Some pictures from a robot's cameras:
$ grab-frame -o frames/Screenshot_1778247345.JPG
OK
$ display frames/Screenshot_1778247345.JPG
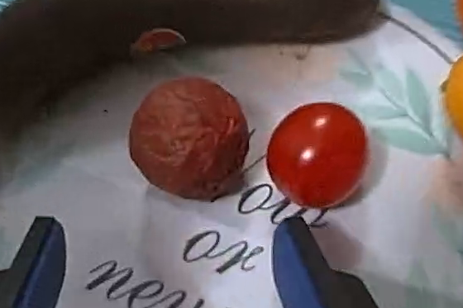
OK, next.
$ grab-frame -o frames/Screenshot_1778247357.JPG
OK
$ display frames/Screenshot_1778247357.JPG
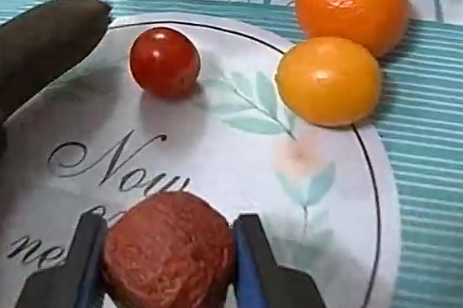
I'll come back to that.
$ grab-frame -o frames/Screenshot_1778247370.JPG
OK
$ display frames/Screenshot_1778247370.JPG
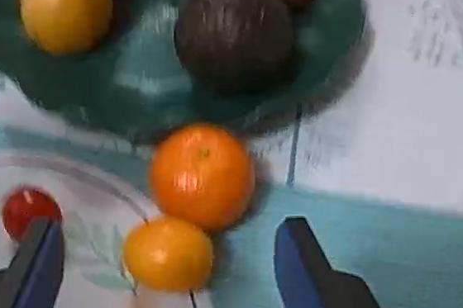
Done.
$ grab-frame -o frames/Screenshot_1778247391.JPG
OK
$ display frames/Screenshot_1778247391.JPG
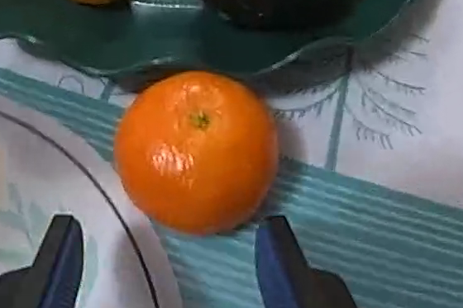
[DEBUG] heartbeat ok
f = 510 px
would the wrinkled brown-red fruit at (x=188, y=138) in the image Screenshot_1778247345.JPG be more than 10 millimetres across yep
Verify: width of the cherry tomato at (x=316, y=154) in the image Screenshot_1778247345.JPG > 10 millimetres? yep
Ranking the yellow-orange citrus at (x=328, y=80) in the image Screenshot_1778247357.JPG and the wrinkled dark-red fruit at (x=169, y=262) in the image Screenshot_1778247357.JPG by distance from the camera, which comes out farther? It would be the yellow-orange citrus.
